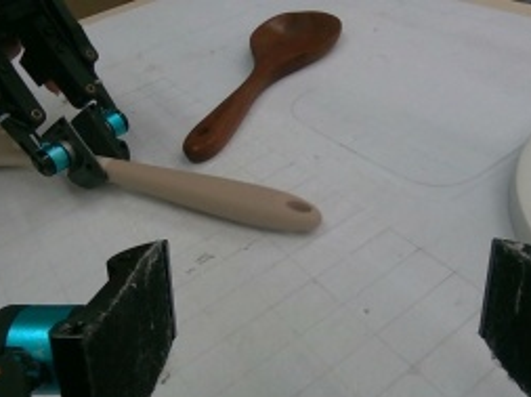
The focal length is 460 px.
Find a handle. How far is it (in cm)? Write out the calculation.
Location: (255, 204)
Opposite edges: (205, 213), (214, 176)
Apparent size = sqrt((214 - 205)^2 + (213 - 176)^2) = 38 px
True size ≈ 2.0 cm
Depth = focal length * true size / apparent size = 460 * 2.0 / 38 = 24.2 cm
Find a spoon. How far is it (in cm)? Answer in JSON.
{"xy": [294, 36], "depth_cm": 38.2}
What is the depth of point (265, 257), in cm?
22.1
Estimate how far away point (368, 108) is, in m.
0.304
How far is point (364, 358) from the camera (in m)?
0.176
